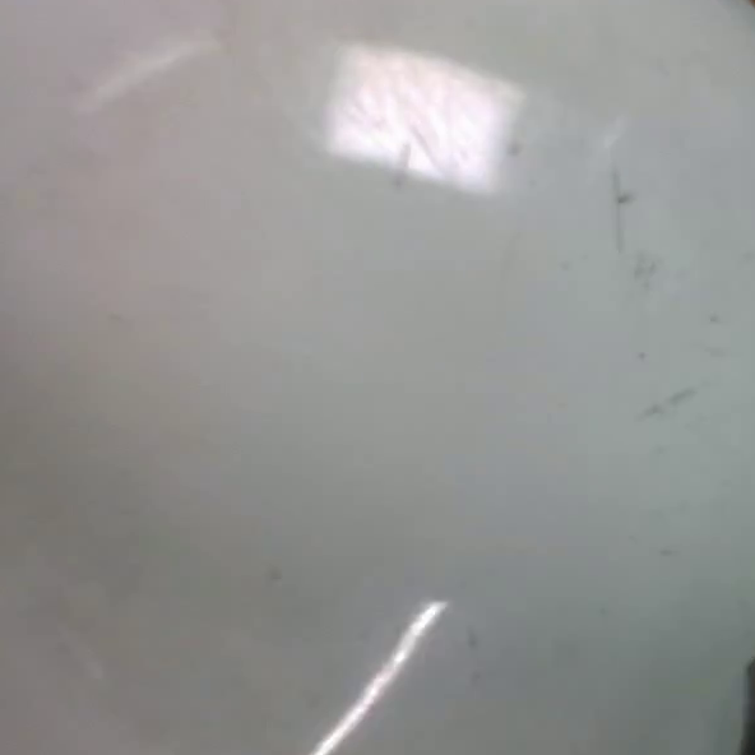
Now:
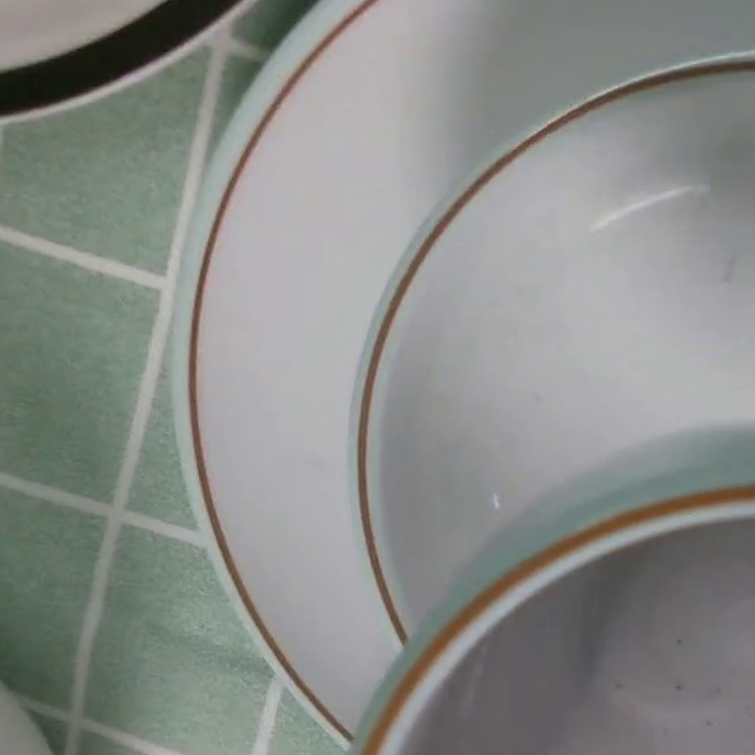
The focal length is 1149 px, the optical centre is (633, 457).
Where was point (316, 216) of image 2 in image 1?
out of view
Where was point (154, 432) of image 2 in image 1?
out of view
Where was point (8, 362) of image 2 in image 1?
out of view
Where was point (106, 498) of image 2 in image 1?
out of view
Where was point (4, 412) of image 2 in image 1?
out of view
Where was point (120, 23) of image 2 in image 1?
out of view
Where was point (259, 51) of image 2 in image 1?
out of view
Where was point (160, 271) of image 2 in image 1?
out of view
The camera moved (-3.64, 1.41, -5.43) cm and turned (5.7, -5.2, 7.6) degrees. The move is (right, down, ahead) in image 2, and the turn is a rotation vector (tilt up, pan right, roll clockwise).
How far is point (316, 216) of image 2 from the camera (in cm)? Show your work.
Same point in image 1: out of view, so can't triangulate
Depth by eye ≈ 20.0 cm
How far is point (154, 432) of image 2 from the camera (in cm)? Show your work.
Same point in image 1: out of view, so can't triangulate
Depth by eye ≈ 22.7 cm
